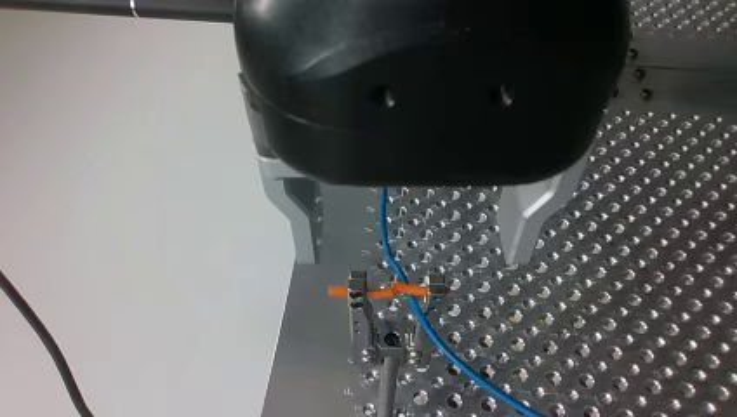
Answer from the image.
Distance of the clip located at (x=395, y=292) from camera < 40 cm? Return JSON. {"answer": true}
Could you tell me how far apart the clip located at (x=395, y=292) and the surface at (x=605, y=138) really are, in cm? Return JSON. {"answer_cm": 34.6}
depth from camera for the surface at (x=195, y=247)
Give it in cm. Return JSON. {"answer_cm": 40.5}
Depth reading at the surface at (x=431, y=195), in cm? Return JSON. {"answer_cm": 41.0}
